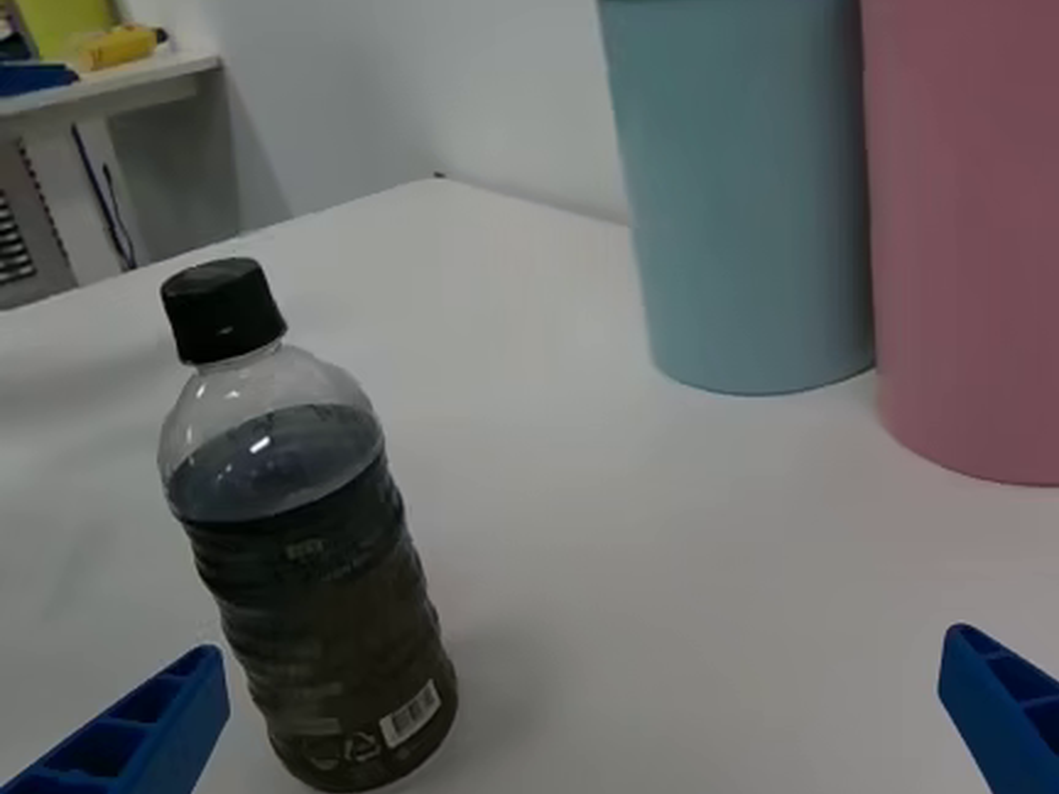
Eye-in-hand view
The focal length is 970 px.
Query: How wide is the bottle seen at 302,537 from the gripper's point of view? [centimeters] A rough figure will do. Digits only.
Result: 7
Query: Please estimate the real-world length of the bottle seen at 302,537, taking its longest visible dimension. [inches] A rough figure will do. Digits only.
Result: 7
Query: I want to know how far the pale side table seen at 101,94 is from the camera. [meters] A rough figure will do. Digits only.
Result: 1.58
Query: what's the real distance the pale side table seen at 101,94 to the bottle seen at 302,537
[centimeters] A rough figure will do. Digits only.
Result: 157
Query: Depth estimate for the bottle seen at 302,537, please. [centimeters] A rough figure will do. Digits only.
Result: 28
